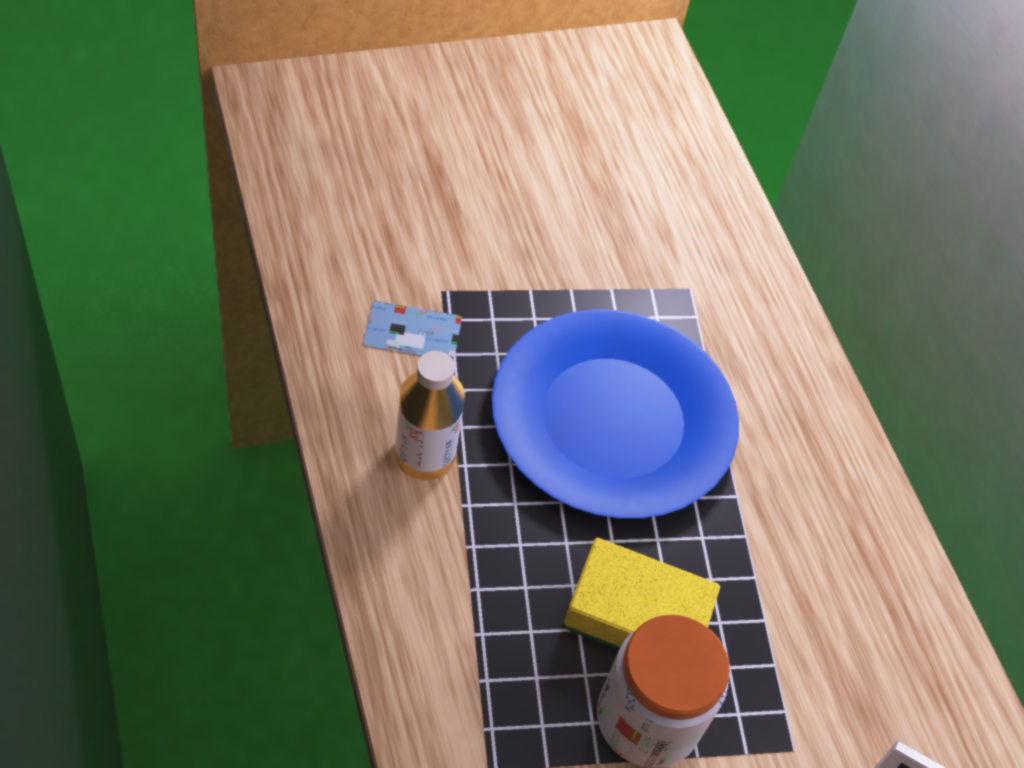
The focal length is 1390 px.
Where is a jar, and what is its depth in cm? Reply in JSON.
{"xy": [663, 690], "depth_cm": 102.0}
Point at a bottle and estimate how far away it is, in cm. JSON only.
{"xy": [429, 418], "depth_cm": 114.9}
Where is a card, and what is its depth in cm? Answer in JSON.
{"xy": [412, 329], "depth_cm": 131.8}
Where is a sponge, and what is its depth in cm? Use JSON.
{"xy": [633, 594], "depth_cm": 114.4}
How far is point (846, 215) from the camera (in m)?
1.825
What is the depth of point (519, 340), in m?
1.305
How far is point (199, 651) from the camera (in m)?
1.921
